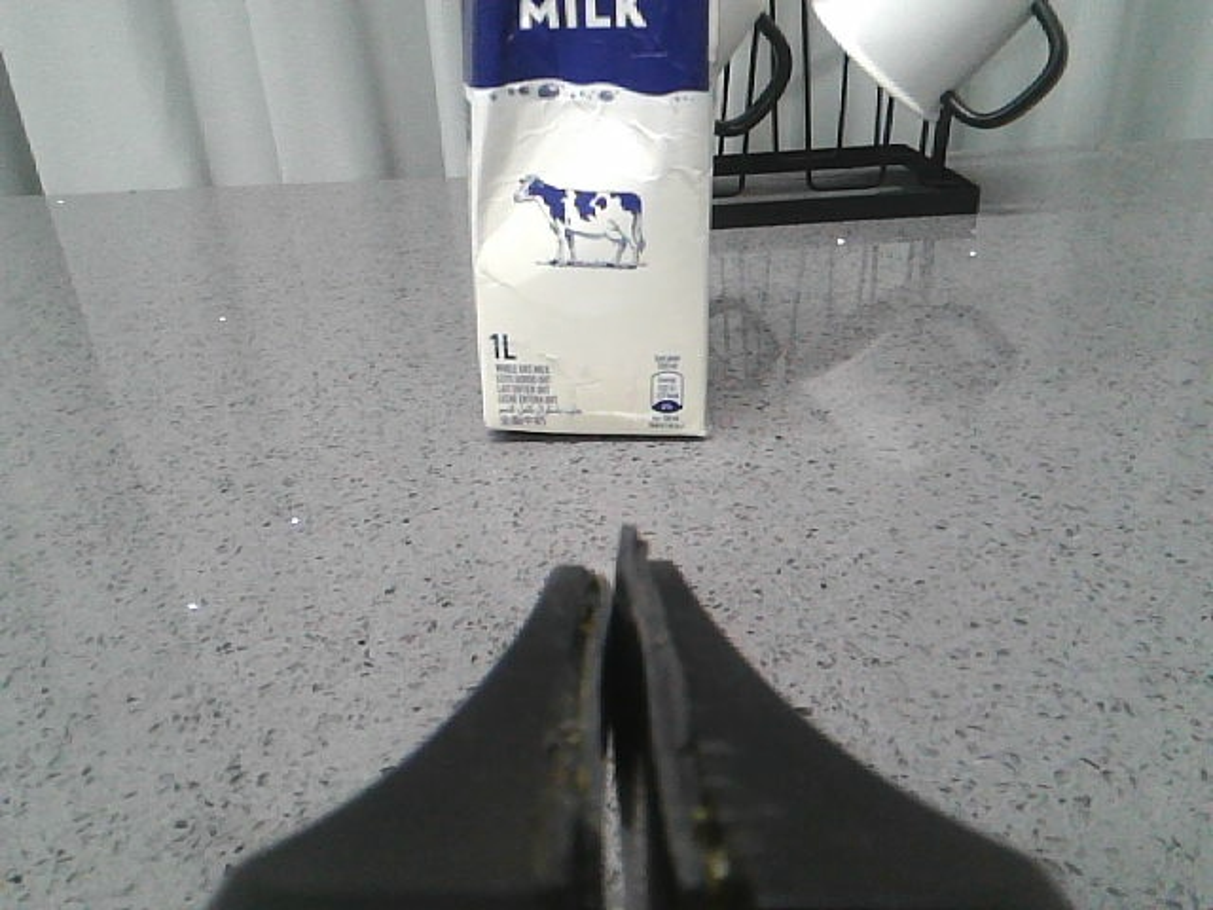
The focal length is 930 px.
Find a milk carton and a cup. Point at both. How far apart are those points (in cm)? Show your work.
Milk carton: pixel (588, 90), depth ≈ 26.1 cm
Cup: pixel (920, 48), depth ≈ 47.1 cm
Difference across the image ≈ 18.7 cm
Depth difference = 47.1 − 26.1 = 21.0 cm
Distance = √(difference across the image² + depth difference²) = √(18.7² + 21.0²) = 28.1 cm
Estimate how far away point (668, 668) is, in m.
0.089
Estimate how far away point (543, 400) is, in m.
0.306
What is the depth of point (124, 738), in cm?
20.2
